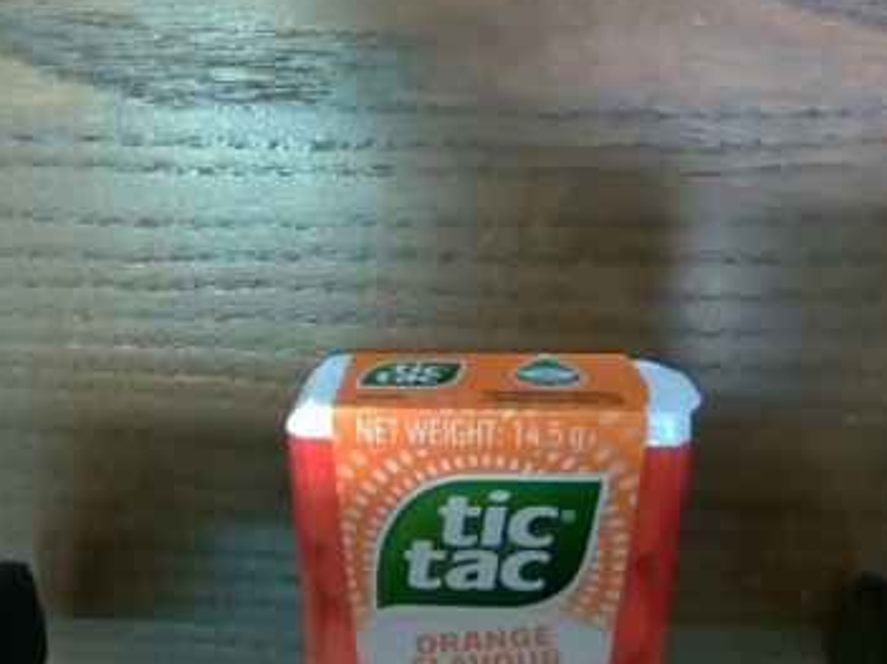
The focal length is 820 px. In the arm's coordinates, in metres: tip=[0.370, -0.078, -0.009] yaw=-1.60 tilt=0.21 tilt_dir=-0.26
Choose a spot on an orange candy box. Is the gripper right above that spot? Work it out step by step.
Orange candy box: at (499, 559)
Spot straight below the gripper: (422, 623)
Offset right in the image ≈ 0.008 m
Offset up in the image ≈ 0.016 m
Image right, in the arm's axes = (cos(yaw), sin(yaw)) = (cos(-1.60), sin(-1.60)) = (-0.029, -1.000)
Image up, in the arm's axes = (-sin(yaw), cos(yaw)) = (1.000, -0.029)
Move = offset right × image right + offset up × image up = 0.008 × (-0.029, -1.000) + 0.016 × (1.000, -0.029) = (0.016, -0.008) m
Goal = tip + move = (0.370, -0.078) + (0.016, -0.008) = (0.386, -0.086) m
Distance to move = √(0.016² + (-0.008)²) = 0.018 m
Lined up (within 0.02 m)? 0.018 < 0.02, so yes
